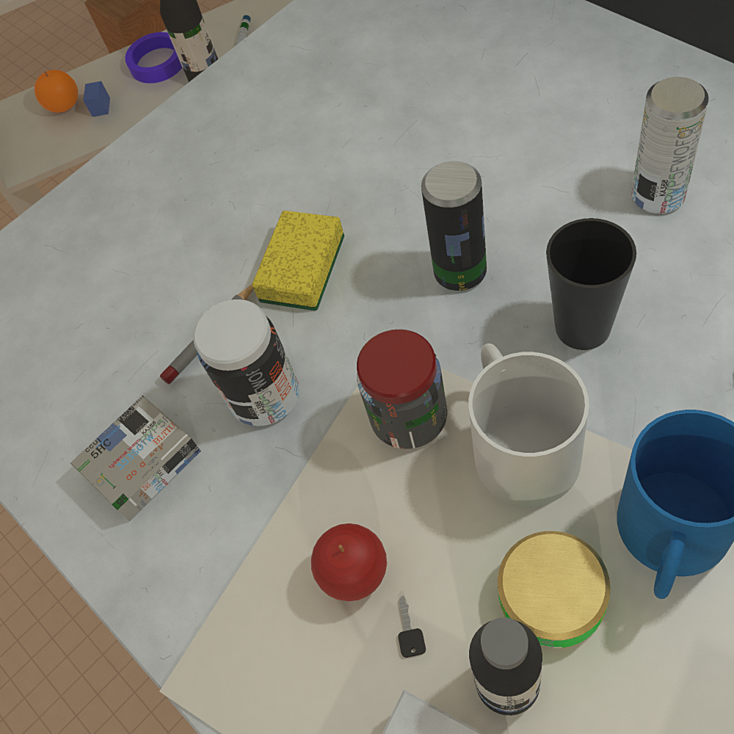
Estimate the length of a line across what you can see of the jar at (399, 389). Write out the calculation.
True size ~ 6.9 cm
Endpoints: (362, 399), (442, 379)
Apparent size = sqrt((442 - 362)**2 + (399 - 379)**2) = 82 px
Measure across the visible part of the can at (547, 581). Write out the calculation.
True size ~ 8.6 cm
Endpoints: (508, 550), (600, 623)
Apparent size = sqrt((600 - 508)**2 + (623 - 550)**2) = 117 px
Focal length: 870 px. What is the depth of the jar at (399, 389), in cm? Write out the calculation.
Depth = focal length * true size / apparent size = 870 * 6.9 / 82 = 73.2 cm
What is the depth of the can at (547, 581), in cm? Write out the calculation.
Depth = focal length * true size / apparent size = 870 * 8.6 / 117 = 63.9 cm
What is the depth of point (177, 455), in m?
0.790
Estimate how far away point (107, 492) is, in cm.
77.5
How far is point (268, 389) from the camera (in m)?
0.766
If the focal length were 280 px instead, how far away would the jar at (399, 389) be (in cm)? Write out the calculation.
Depth = focal length * true size / apparent size = 280 * 6.9 / 82 = 23.6 cm
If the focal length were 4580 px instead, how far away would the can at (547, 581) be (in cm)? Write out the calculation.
Depth = focal length * true size / apparent size = 4580 * 8.6 / 117 = 336.6 cm
